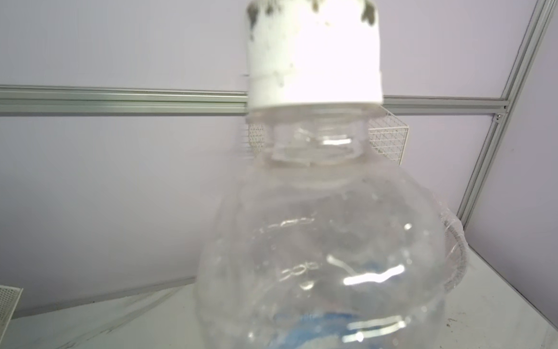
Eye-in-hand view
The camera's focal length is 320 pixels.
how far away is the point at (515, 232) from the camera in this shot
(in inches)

I'd estimate 31.8 inches.

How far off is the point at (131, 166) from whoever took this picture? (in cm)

The point at (131, 166) sits about 64.2 centimeters away.

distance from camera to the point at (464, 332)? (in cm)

I'd estimate 64.2 centimeters.

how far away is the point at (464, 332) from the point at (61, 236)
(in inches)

Somewhere around 33.1 inches.

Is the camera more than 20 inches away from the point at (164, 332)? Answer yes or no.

Yes.

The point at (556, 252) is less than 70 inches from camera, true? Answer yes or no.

Yes.

